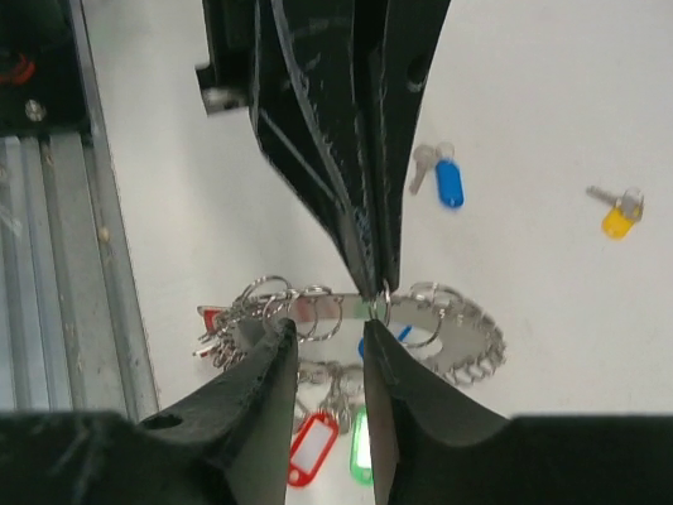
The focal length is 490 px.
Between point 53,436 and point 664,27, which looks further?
point 664,27

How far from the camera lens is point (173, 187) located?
0.371m

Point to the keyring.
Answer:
(436, 342)

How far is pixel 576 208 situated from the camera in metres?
0.432

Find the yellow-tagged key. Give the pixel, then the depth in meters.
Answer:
[618,216], 0.434 meters

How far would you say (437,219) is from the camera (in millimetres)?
401

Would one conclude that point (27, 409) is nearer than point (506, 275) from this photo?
Yes

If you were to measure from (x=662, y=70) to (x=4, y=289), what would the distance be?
25.83 inches

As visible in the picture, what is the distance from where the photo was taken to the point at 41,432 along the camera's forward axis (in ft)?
0.107

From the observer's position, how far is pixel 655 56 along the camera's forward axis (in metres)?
0.550

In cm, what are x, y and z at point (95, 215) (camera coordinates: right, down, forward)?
(-17.4, -2.7, 35.4)

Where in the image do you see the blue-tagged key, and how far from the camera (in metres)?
(447, 182), 0.410 metres

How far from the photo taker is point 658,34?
569 mm

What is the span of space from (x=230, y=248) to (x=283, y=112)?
0.197m

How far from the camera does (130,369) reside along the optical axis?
0.311m

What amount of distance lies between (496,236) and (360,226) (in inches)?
10.63

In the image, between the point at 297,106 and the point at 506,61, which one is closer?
the point at 297,106

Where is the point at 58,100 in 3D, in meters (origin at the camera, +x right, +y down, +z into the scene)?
(-0.214, -0.117, 0.379)

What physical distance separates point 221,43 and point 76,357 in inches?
9.37

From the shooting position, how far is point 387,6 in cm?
13.0
